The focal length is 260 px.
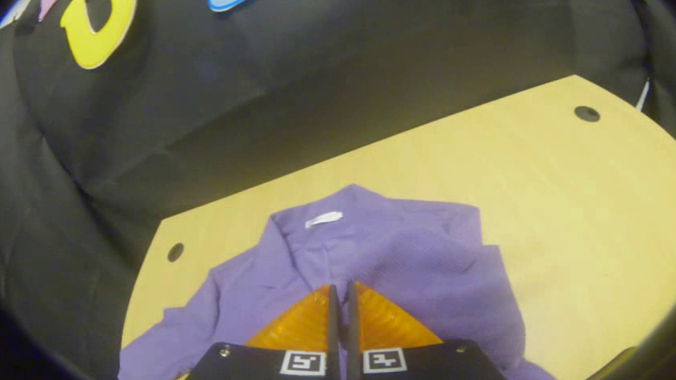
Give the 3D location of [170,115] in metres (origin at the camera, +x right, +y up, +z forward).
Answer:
(-0.320, 0.153, 0.395)

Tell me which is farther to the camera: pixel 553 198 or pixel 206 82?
pixel 206 82

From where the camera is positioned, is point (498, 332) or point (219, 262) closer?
point (498, 332)

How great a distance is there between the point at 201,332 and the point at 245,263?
14.7 centimetres

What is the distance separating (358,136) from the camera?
1.544 feet

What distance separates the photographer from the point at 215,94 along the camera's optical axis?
374 mm

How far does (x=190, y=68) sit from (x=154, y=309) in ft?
1.66

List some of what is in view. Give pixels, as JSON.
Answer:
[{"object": "garment", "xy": [388, 243]}, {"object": "table", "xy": [588, 212]}]

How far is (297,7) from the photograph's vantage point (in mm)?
280

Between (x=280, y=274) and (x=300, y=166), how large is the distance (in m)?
0.26

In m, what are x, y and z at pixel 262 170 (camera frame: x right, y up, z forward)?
(-0.155, 0.043, 0.511)

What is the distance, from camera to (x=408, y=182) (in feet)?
1.19

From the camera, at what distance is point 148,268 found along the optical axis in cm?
45.3

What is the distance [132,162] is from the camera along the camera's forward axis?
1.498 ft

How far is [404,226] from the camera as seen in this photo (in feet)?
0.93

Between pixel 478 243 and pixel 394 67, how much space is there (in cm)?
32.6

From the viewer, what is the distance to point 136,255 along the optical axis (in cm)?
68.0
